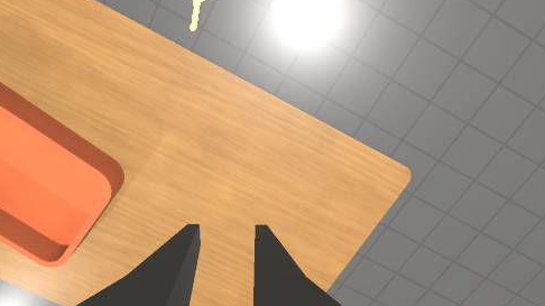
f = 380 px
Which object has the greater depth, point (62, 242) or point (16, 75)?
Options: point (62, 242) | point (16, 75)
point (62, 242)

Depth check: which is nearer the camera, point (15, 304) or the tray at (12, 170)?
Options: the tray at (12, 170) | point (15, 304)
the tray at (12, 170)

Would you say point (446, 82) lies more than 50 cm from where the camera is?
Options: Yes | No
No

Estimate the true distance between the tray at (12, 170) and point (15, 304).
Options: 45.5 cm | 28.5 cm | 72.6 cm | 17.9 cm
17.9 cm

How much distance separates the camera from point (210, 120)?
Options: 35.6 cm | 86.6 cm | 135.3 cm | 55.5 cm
35.6 cm

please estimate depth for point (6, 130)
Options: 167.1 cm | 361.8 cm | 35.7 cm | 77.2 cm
35.7 cm

